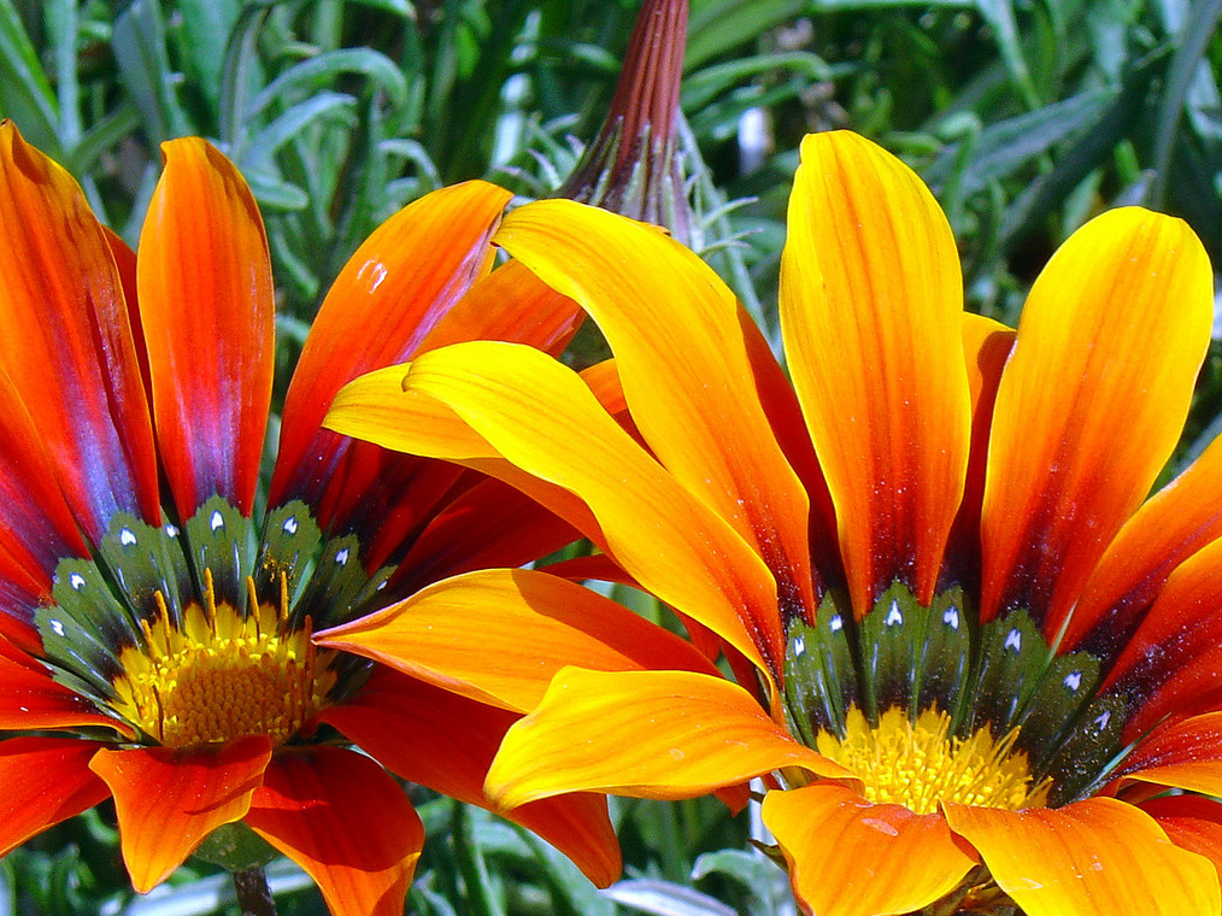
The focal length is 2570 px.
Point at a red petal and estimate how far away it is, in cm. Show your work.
Location: (209, 326)
Edges: (199, 142), (215, 492)
Span in pixels = sqrt((215 - 199)**2 + (492 - 142)**2) = 350 px
True span ~ 2.4 cm
Distance = focal length * true span / span in pixels = 2570 * 2.4 / 350 = 17.6 cm
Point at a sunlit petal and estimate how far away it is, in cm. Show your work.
Location: (877, 358)
Edges: (847, 131), (917, 591)
Span in pixels = sqrt((917 - 847)**2 + (591 - 131)**2) = 465 px
True span ~ 3.1 cm
Distance = focal length * true span / span in pixels = 2570 * 3.1 / 465 = 17.1 cm
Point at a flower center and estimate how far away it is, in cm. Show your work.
Location: (205, 624)
Edges: (42, 645), (375, 598)
Span in pixels = sqrt((375 - 42)**2 + (645 - 598)**2) = 336 px
True span ~ 2.4 cm
Distance = focal length * true span / span in pixels = 2570 * 2.4 / 336 = 18.4 cm
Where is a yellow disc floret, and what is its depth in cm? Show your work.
Location: (933, 763)
Edges: (816, 739), (1047, 785)
Span in pixels = sqrt((1047 - 816)**2 + (785 - 739)**2) = 236 px
True span ~ 1.7 cm
Distance = focal length * true span / span in pixels = 2570 * 1.7 / 236 = 18.5 cm
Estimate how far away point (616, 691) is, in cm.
14.6
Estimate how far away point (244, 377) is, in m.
0.182
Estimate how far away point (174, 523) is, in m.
0.190
